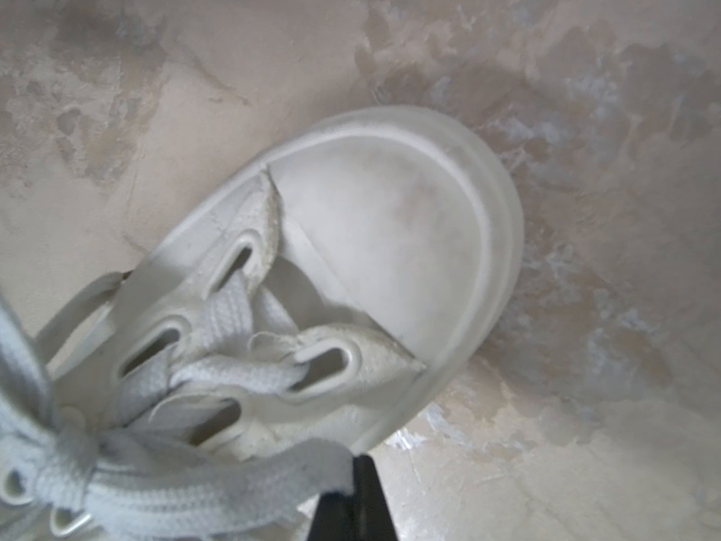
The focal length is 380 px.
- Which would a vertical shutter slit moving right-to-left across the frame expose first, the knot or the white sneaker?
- the white sneaker
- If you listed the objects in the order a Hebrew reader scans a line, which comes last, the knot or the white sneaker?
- the knot
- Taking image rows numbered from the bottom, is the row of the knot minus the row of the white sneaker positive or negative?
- negative
